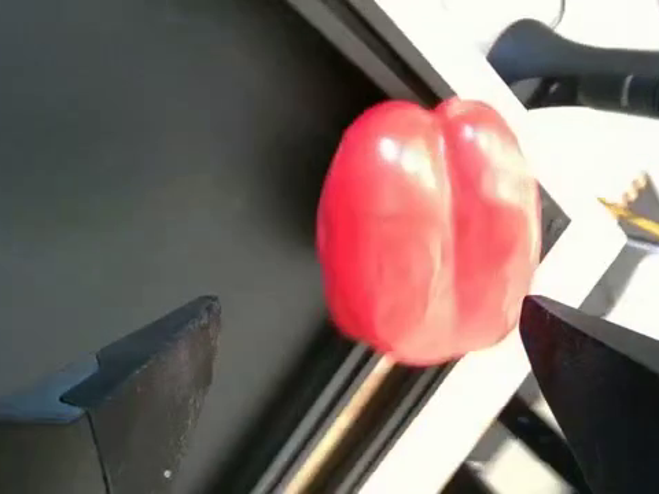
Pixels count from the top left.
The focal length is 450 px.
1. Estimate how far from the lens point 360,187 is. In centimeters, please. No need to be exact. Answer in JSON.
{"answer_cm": 16}
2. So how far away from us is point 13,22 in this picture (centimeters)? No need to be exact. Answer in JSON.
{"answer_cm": 15}
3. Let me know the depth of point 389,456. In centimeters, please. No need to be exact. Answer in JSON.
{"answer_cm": 30}
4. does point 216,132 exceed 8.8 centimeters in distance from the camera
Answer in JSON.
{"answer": true}
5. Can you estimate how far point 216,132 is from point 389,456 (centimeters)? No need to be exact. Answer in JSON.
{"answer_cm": 23}
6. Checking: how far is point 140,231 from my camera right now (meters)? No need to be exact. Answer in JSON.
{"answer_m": 0.19}
